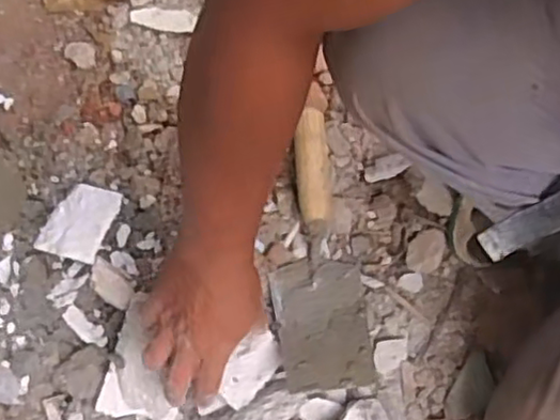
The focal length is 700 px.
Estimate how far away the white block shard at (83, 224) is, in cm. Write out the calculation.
Endpoints: (96, 187), (60, 258)
Physical span: about 8.1 cm
Span in pixels = sqrt((96 - 60)^2 + (258 - 187)^2) = 80 px
Distance = focal length * physical span / span in pixels = 700 * 8.1 / 80 = 70.9 cm
